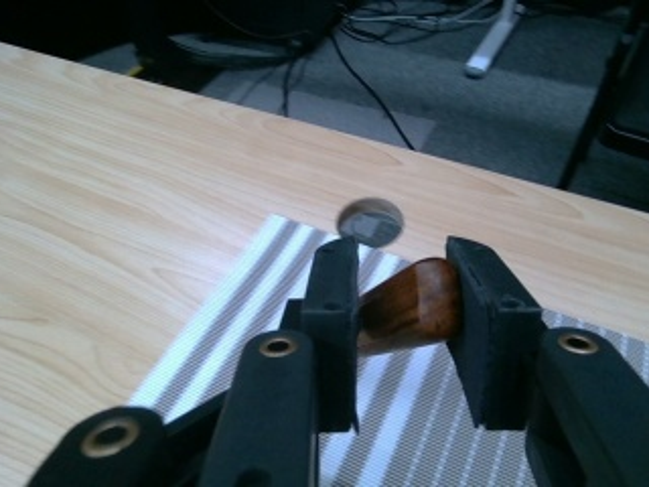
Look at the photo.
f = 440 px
Compute the depth of pixel (92,94) in camera coordinates. A rough figure will do. Tell me briefly. Approximately 0.47 m.
Checking: how far is pixel (333,177) from my camera right now? A rough figure will do. Tell me briefly. I'd say 0.36 m.
Tell me the distance from the viewpoint to pixel (623,74). A rough figure will do. Tell me briefly. Roughly 0.78 m from the viewpoint.
Work out which of pixel (412,431) and pixel (623,404) is closer to the camera. Tell me briefly. Looks like pixel (623,404).
So how far away from us is pixel (138,86) in this picture? A rough figure will do. Tell me briefly. 0.47 m.
So is pixel (510,53) further from the camera than 3.9 m, would you say? Reply YES or NO. NO
